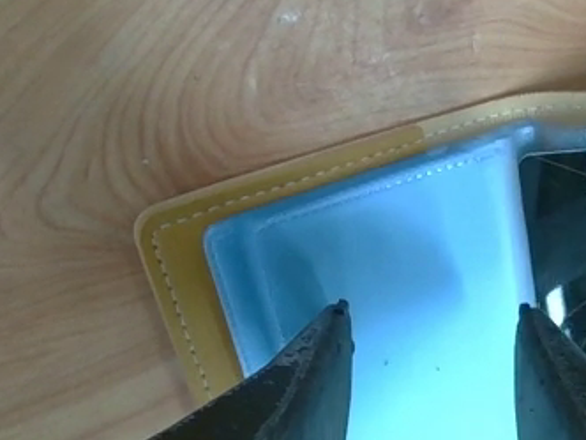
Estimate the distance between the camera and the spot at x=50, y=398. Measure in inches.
6.1 in

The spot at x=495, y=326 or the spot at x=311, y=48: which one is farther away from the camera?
The spot at x=495, y=326

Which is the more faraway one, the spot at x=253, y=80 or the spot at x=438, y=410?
The spot at x=438, y=410

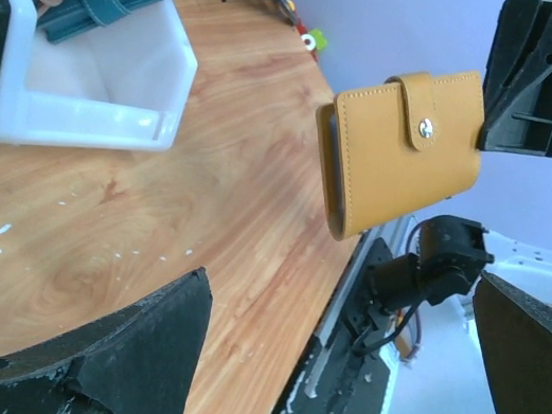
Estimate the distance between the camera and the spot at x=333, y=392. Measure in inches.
16.8 in

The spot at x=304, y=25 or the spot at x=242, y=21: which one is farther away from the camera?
The spot at x=304, y=25

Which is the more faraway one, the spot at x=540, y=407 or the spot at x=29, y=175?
The spot at x=29, y=175

